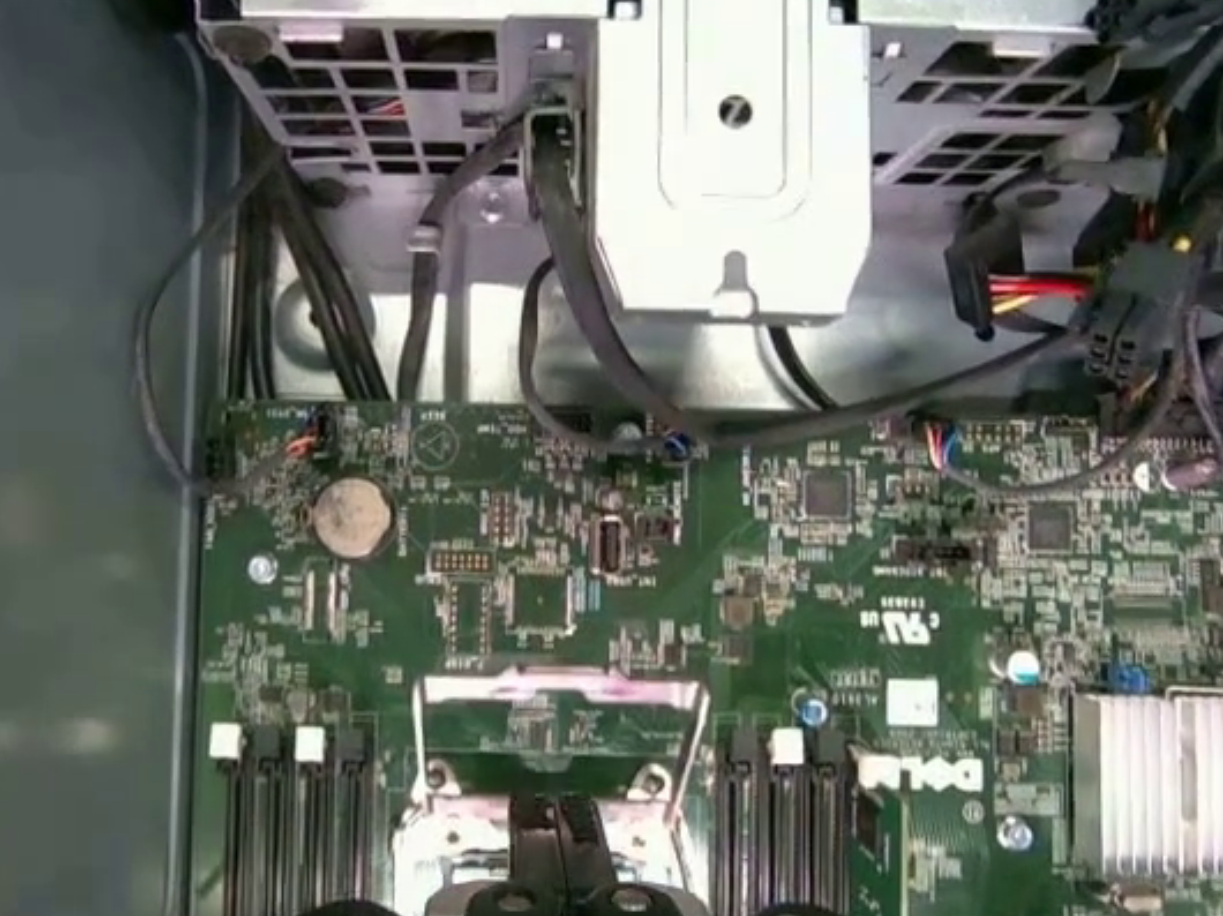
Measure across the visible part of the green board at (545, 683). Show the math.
Real size ≈ 22.5 cm
Endpoints: (199, 667), (1068, 708)
Size in pixels = √((1068 - 199)² + (708 - 667)²) = 870 px
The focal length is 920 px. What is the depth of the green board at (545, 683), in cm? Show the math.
Depth = focal length · real size / size in pixels = 920 · 22.5 / 870 = 23.8 cm
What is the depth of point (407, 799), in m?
0.233
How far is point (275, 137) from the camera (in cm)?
22.2
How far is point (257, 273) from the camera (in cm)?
25.6
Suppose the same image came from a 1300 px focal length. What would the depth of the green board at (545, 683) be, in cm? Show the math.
Depth = focal length · real size / size in pixels = 1300 · 22.5 / 870 = 33.6 cm
